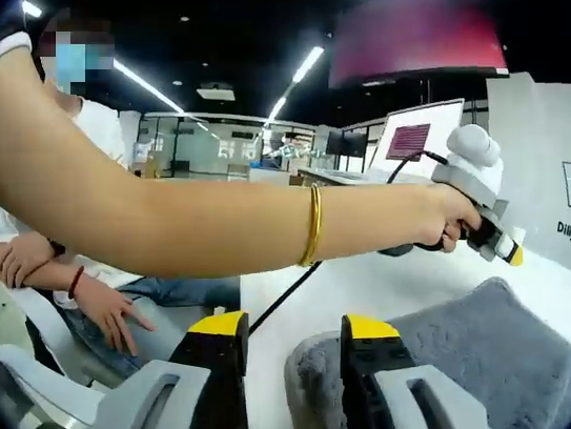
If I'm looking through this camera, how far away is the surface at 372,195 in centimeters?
16.0

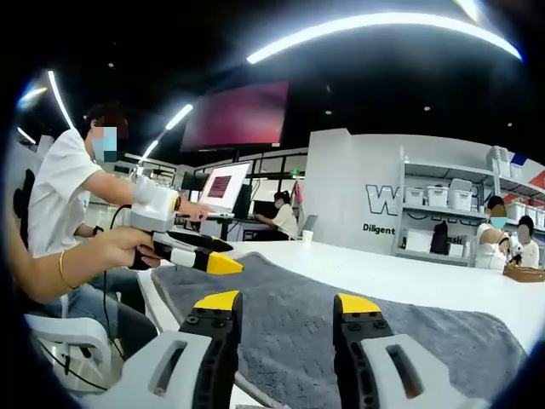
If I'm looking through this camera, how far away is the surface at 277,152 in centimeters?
450.4

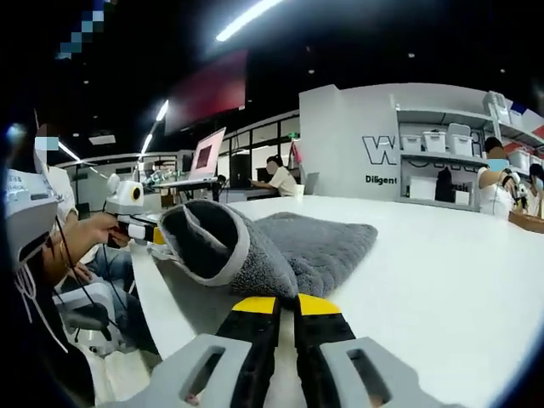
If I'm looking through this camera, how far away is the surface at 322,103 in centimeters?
261.9

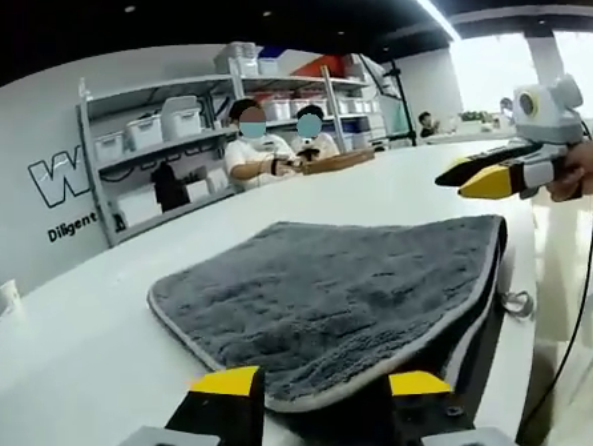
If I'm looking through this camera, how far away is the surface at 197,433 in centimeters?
6.0

